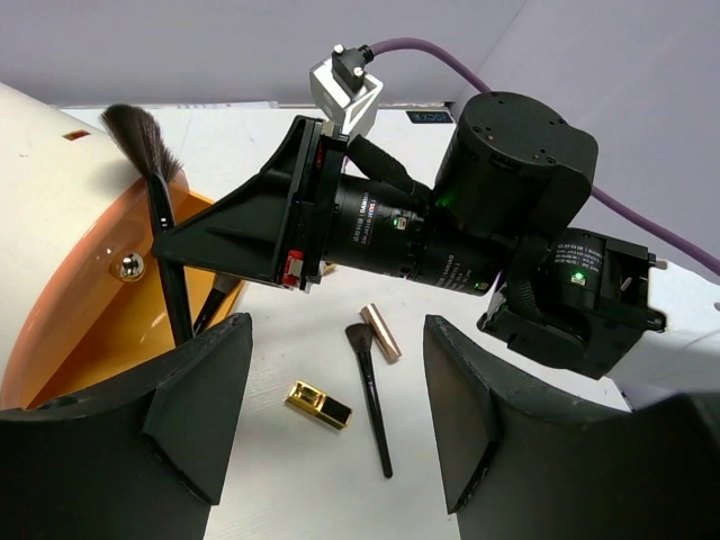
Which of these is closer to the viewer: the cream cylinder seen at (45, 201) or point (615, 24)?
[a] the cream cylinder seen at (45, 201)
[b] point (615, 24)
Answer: a
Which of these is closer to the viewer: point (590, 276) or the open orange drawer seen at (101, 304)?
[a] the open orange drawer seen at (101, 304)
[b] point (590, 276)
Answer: b
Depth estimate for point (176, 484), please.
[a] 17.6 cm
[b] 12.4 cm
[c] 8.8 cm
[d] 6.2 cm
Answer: c
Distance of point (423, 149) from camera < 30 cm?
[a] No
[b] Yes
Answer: a
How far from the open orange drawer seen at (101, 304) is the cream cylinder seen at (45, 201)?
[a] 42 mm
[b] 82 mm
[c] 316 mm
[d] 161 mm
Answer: b
